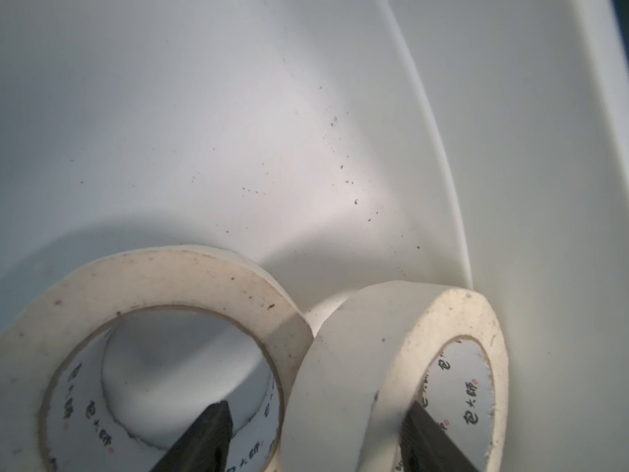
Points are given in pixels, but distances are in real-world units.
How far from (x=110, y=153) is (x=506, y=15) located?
14.2cm

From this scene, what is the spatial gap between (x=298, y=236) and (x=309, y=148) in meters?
0.040

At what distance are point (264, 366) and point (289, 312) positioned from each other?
0.054 m

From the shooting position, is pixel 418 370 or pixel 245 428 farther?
pixel 245 428

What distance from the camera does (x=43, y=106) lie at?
4.13 inches

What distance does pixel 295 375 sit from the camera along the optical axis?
4.02 inches

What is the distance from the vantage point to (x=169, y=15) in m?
0.112

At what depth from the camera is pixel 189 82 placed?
0.115 meters

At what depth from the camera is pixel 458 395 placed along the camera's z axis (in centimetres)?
13.6

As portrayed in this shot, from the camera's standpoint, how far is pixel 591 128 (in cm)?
6.8

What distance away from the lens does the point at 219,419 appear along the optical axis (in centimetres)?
8.5

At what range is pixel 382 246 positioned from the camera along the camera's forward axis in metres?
0.143

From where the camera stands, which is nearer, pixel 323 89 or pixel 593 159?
pixel 593 159

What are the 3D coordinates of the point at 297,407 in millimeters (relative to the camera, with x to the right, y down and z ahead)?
(-6, 55, 89)

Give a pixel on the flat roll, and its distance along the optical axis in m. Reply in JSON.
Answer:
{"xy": [171, 277], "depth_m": 0.087}

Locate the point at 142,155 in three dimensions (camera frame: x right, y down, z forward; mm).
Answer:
(-73, -32, 114)

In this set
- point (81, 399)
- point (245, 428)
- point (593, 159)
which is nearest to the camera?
point (593, 159)

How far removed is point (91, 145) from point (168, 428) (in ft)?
0.412

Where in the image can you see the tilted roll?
[351,360]
